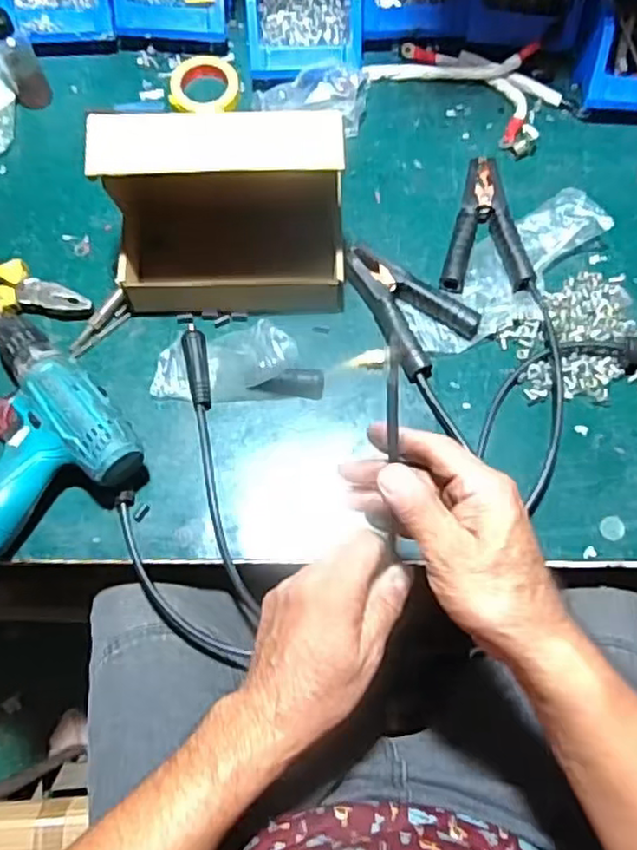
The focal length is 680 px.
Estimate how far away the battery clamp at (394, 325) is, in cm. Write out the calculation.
Edges: (351, 246), (430, 376)
Physical size ≈ 14.2 cm
Apparent size = √((430 − 351)² + (376 − 246)²) = 152 px
Depth = focal length × physical size ÷ apparent size = 680 × 14.2 ÷ 152 = 63.5 cm
